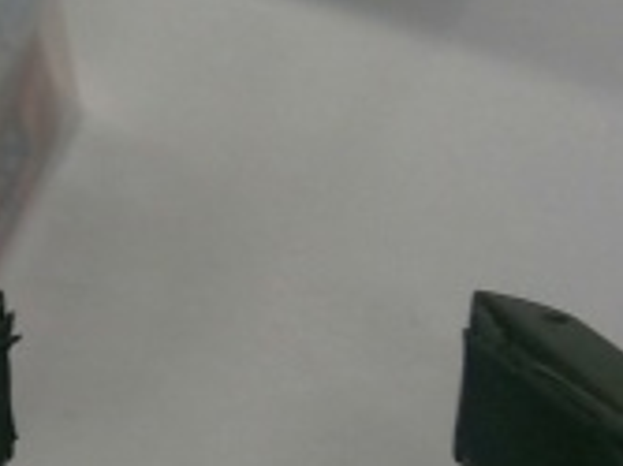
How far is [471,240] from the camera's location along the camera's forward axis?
200 millimetres

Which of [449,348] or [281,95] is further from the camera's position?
[281,95]

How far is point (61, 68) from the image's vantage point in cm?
21.9

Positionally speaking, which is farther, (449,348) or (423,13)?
(423,13)

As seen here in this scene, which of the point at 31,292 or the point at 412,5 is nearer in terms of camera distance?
the point at 31,292

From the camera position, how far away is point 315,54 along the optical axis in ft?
0.756

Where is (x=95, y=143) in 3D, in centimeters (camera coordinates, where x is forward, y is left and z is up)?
(20.7, 5.6, 2.3)

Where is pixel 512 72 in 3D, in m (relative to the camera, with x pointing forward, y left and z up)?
(0.231, -0.052, 0.042)

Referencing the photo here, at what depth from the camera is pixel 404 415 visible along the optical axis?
174 millimetres

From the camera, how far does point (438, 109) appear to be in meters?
0.222

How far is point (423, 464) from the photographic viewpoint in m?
0.168

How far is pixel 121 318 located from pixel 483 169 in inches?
3.80

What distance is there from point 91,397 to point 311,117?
9.4cm

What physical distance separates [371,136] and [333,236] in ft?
0.107

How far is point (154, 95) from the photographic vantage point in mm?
218

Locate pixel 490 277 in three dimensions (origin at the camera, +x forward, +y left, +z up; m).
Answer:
(0.195, -0.040, -0.011)

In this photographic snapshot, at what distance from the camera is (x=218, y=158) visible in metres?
0.208

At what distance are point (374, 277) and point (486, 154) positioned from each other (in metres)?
0.047

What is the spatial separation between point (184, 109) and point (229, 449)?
9.4cm

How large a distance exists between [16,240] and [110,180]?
0.092ft

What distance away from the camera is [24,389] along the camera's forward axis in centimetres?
16.8
